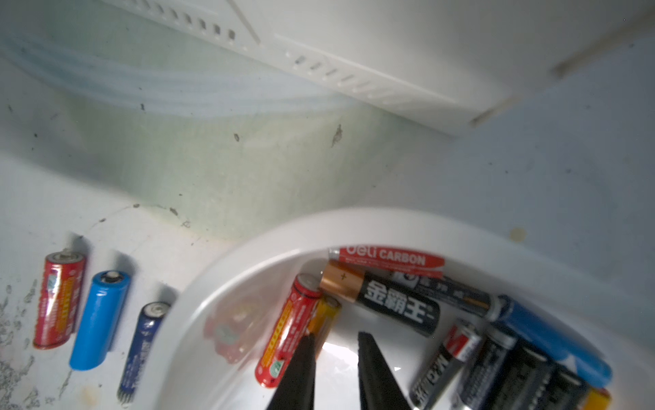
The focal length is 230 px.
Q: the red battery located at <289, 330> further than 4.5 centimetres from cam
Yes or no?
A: Yes
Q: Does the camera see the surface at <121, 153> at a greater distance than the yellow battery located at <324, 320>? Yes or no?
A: Yes
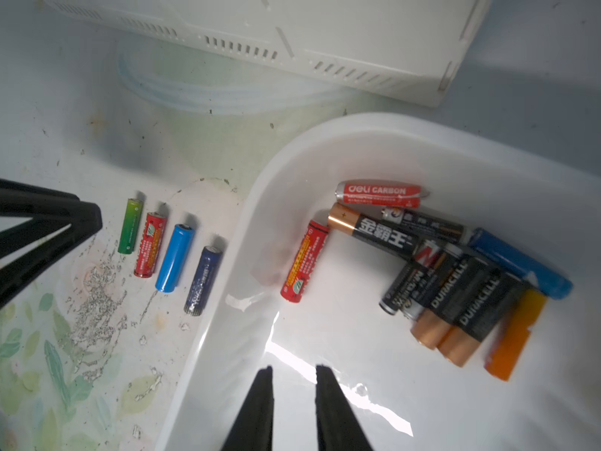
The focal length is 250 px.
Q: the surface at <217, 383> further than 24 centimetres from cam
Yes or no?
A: No
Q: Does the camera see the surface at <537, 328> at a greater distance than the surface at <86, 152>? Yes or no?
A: No
